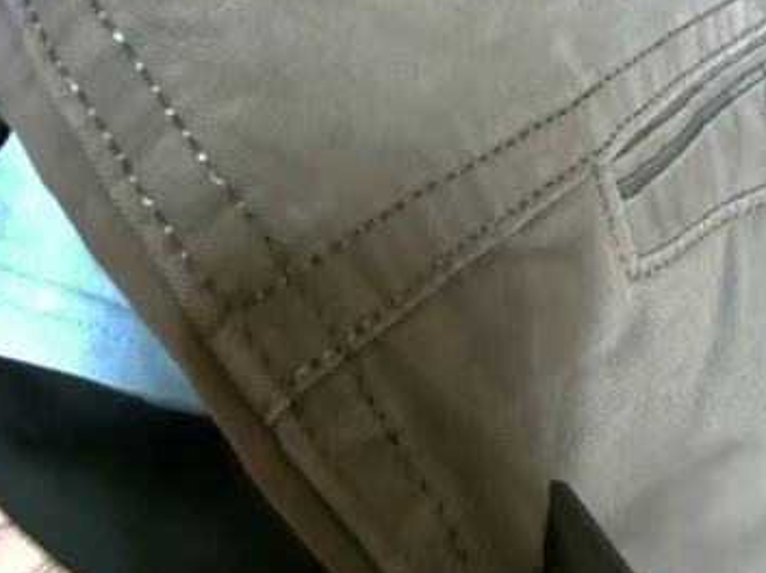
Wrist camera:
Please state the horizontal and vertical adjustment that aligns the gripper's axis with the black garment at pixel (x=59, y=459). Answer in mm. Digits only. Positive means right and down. -86, 24
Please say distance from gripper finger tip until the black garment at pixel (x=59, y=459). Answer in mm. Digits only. 98
